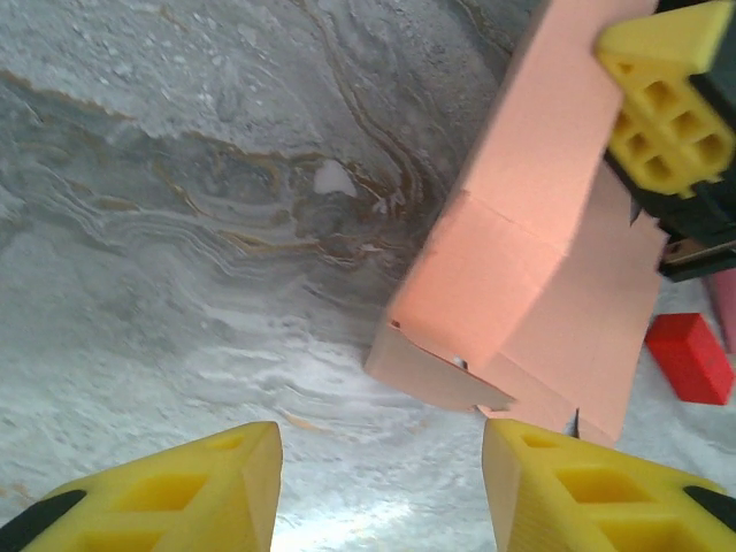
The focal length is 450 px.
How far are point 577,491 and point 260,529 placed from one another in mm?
55

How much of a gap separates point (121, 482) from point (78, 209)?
13.4 centimetres

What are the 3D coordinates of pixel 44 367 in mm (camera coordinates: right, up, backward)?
(-115, -32, -155)

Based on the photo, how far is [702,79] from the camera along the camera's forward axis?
0.459 ft

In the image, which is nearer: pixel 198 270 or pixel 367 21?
pixel 198 270

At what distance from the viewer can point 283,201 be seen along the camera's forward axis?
8.02 inches

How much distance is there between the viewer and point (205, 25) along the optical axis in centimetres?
19.6

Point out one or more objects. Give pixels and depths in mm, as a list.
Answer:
- paper box [541, 253]: 139 mm

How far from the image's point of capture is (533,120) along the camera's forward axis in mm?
149

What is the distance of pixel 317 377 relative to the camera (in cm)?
20.1

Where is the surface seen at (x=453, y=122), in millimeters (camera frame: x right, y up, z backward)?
(46, 88, -257)

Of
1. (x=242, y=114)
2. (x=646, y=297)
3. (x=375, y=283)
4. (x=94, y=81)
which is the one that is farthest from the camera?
(x=646, y=297)

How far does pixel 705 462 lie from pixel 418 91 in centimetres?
34.0

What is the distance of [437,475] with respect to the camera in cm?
22.4

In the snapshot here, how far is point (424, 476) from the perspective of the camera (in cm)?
22.1

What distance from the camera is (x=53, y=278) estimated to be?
0.16 meters

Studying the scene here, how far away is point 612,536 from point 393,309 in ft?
0.29

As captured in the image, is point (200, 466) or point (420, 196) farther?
point (420, 196)
